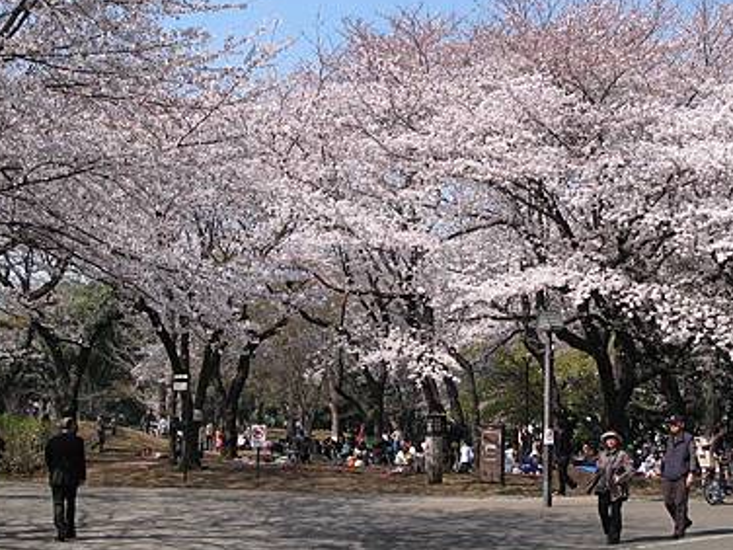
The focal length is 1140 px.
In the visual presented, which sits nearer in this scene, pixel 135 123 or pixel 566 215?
pixel 135 123

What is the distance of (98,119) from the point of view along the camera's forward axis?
15.4 m

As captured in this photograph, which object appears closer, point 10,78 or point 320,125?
point 10,78

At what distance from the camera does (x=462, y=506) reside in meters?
22.0

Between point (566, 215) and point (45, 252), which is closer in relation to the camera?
point (45, 252)

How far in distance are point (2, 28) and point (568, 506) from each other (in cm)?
1415

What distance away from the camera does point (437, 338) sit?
90.3 feet

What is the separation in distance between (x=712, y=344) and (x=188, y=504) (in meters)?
12.3

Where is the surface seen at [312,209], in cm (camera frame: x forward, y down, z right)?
(2788, -160, -131)

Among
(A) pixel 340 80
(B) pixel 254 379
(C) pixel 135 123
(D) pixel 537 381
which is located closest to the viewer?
(C) pixel 135 123

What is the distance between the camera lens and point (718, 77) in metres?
29.5

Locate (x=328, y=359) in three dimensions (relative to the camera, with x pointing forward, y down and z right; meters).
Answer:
(36.17, 2.70, -1.21)

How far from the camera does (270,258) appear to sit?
28628 millimetres

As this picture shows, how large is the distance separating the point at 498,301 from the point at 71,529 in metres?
13.8

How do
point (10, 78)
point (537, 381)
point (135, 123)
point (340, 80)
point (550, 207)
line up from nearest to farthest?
point (10, 78) < point (135, 123) < point (550, 207) < point (340, 80) < point (537, 381)

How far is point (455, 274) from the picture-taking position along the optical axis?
88.1ft

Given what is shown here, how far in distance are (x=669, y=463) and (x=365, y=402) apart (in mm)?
35447

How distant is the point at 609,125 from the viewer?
85.8 feet

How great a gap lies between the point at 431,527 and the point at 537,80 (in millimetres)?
11644

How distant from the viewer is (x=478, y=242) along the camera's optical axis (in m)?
28.8

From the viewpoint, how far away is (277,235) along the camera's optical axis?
28977 mm

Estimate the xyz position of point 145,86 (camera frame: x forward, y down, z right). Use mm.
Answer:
(12488, -2059, -2421)

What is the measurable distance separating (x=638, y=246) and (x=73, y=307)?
21.6 m
